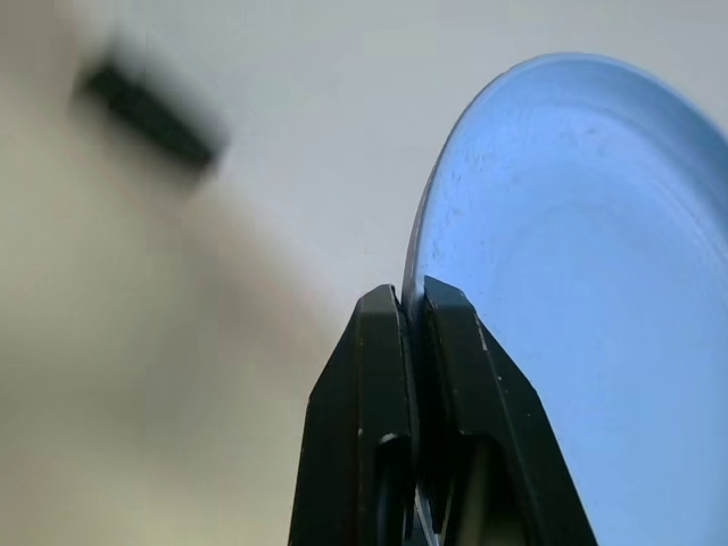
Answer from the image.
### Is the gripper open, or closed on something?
Closed on something

### What's the spatial distance between the blue plate @ (580, 296) and the spot at pixel (470, 357)? No need to be exact.
about 9 cm

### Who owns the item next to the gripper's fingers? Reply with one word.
Unknown

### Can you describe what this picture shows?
A black gripper holds a light blue plate by its rim, with a blurry pale background and a small dark object at the upper left.

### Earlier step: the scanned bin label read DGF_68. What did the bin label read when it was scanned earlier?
DGF_68

### Compare the blue plate @ (580, 296) with the spot at pixel (382, 322): which one is closer to the camera?
the spot at pixel (382, 322)

